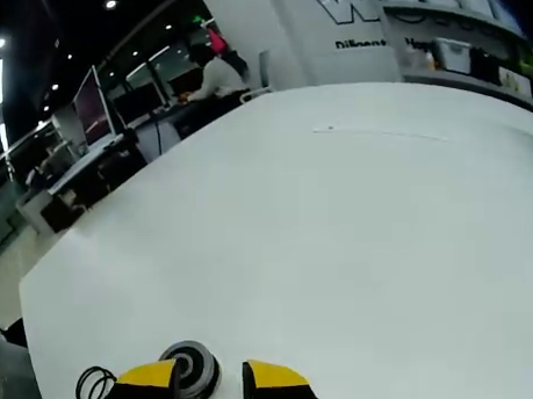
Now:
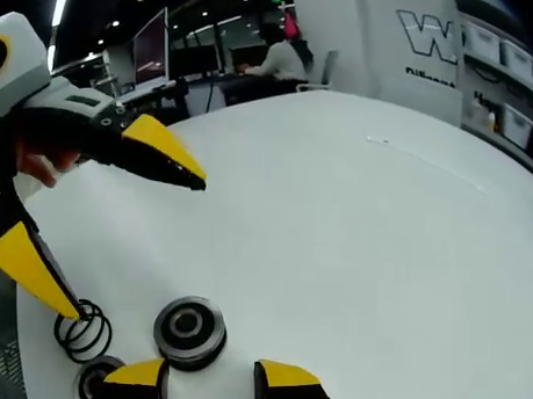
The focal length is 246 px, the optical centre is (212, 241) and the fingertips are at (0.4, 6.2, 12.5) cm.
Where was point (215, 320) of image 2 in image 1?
[204, 359]
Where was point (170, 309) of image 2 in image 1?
[166, 355]
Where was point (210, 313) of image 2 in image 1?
[199, 353]
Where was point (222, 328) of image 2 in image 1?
[212, 363]
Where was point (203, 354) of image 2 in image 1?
[200, 388]
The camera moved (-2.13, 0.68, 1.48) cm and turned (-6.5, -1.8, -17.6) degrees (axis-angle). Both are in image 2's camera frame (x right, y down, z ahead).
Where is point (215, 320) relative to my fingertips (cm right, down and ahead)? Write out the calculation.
Same point in image 1: (204, 359)
Lens distortion: too large to triangulate
Estimated depth: about 13.2 cm
Right of the camera: about 0.2 cm
Down from the camera: about 4.4 cm
From the fingertips = (right, down, depth) - fingertips = (0.2, 4.4, 13.2) - (0.4, 6.2, 12.5) = (-0.2, -1.8, 0.7) cm
Between the fingers? maybe
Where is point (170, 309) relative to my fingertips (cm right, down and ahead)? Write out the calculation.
Same point in image 1: (166, 355)
Lens distortion: too large to triangulate
Estimated depth: about 14.3 cm
Right of the camera: about -2.5 cm
Down from the camera: about 4.1 cm
From the fingertips = (right, down, depth) - fingertips = (-2.5, 4.1, 14.3) - (0.4, 6.2, 12.5) = (-2.9, -2.1, 1.8) cm
Between the fingers? no
